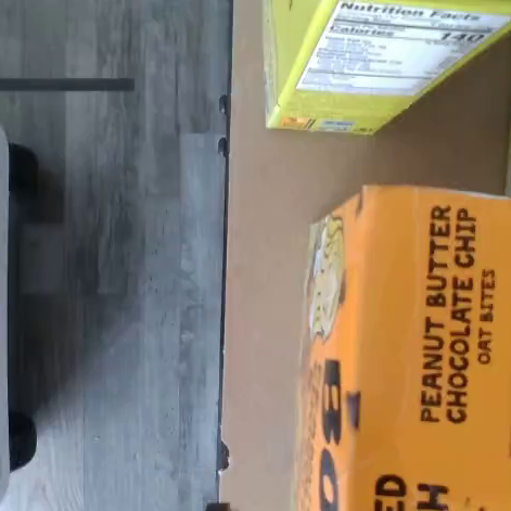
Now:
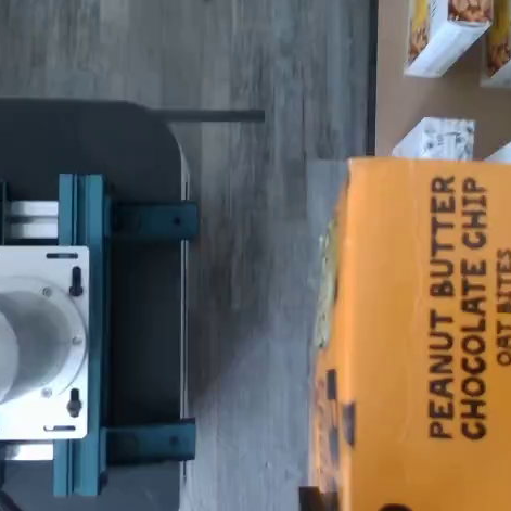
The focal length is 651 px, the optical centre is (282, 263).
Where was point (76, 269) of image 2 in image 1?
out of view
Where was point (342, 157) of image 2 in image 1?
[219, 131]
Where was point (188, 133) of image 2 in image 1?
[51, 104]
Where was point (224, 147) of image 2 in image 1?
[90, 118]
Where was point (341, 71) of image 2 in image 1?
[218, 36]
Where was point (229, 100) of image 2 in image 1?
[95, 67]
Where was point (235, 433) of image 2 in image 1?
[102, 423]
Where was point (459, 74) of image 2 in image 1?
hidden
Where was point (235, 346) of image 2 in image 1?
[103, 332]
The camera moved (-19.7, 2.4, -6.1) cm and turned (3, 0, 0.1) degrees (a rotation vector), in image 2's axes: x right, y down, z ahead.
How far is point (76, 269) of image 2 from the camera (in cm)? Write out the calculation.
Same point in image 1: out of view, so can't triangulate
Depth by eye ≈ 64.6 cm
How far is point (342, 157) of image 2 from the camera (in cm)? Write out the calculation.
Same point in image 1: (219, 131)
Lens distortion: small
Corrected for the turn = (219, 131) rotated by (-3, 0, -0.1) degrees = (219, 166)
Disparity in x = 219 - 342 = -123 px
Pixels from centre = 219 - 282 = -63 px
Depth = (focal length * move right - pixels from centre * move ahead) / disparity = (651 * (-19.7) - (-63) * (-6.1)) / (-123) = (-12824.7 - 384.3) / (-123) = -13209 / (-123) = 107.4 cm
